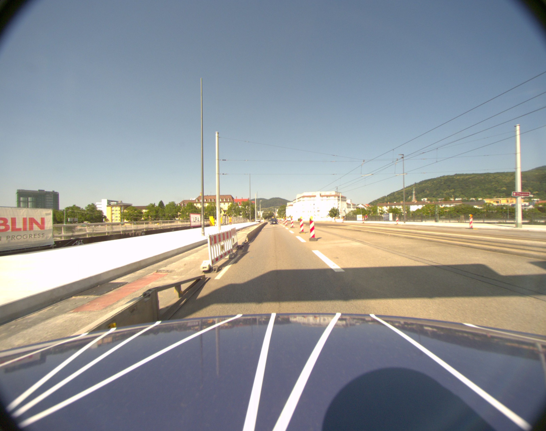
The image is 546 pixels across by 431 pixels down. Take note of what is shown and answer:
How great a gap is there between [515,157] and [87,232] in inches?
1377

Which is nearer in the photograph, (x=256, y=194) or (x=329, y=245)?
(x=329, y=245)

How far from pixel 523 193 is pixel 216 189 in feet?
95.5

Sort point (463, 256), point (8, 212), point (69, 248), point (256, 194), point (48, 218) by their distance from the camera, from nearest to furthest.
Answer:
1. point (463, 256)
2. point (8, 212)
3. point (48, 218)
4. point (69, 248)
5. point (256, 194)

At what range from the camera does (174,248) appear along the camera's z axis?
946cm

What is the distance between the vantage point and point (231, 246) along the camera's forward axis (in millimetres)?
8130

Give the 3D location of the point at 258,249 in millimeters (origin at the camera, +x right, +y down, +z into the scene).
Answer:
(-802, 1600, 9709)

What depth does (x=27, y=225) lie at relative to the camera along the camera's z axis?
8.22 meters

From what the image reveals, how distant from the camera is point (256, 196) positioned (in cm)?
6405

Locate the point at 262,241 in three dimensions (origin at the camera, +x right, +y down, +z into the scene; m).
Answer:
(-0.73, 1.57, 12.44)

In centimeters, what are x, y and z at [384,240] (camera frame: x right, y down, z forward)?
(633, 130, 1101)

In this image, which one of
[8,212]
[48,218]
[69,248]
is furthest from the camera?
[69,248]

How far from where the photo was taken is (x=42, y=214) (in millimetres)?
8780

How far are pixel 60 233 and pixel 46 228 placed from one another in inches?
29.2

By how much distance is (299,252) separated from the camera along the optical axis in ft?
28.1

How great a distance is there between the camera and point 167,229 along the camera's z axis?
1921 centimetres

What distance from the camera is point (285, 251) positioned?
901cm

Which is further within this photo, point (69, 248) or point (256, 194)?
point (256, 194)

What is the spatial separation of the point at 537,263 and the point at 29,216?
1819 cm

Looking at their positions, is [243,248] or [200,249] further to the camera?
[200,249]

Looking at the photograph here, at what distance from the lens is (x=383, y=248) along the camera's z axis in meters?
8.77

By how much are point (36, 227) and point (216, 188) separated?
11.6 m

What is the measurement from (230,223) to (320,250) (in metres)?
28.4
